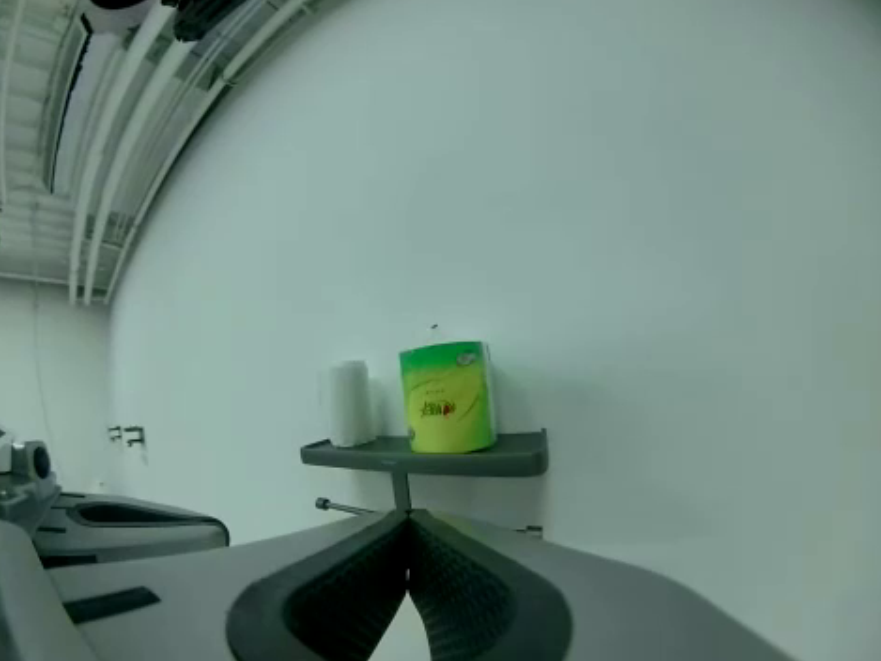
Input: Could you tell me the width of the green-wrapped toilet paper roll? Answer in centimetres. Reply in plain English.
Output: To grasp the green-wrapped toilet paper roll, the gripper must open about 8.2 cm.
